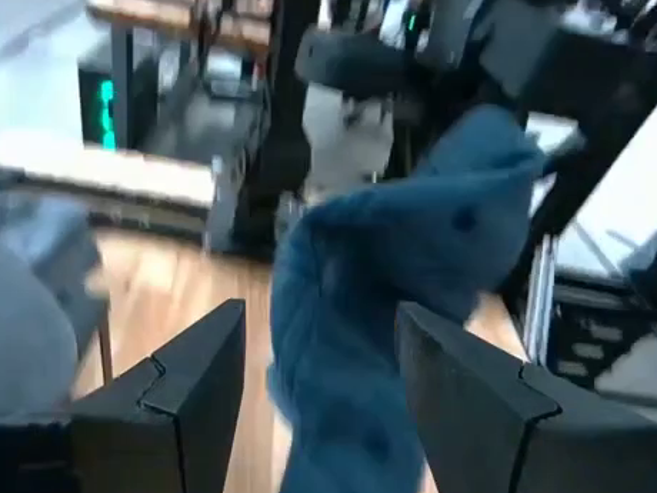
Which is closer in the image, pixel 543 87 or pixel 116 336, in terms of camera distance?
pixel 543 87

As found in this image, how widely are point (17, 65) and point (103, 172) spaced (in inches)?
104.26

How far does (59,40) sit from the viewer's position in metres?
2.989

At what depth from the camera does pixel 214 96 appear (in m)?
2.594

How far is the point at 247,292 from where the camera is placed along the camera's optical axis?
1.854ft

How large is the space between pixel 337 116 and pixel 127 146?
1.859 metres

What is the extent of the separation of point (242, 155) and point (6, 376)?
36.8 centimetres

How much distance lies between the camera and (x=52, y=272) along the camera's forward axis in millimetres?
448

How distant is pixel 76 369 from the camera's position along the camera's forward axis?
253 millimetres

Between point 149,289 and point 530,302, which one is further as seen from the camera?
point 530,302

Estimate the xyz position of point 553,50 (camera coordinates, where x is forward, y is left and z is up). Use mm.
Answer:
(201, -93, 81)

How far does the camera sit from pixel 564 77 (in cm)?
20.9

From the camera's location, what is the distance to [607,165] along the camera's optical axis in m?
0.560

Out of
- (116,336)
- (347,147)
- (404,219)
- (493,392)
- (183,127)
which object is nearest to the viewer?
(493,392)

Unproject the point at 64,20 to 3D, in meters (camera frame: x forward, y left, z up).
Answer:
(3.269, 1.975, 1.694)

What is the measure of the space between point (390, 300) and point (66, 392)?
0.183 metres

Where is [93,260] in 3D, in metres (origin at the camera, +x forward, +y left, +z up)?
(0.520, 0.278, -0.017)

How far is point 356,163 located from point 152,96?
4.018 feet

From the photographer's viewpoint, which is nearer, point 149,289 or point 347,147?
point 149,289

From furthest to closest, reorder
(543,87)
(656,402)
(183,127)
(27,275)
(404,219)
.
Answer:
(183,127), (656,402), (27,275), (543,87), (404,219)

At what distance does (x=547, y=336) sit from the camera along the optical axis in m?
0.620

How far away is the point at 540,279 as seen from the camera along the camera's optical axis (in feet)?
2.045

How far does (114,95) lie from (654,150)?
416.8cm
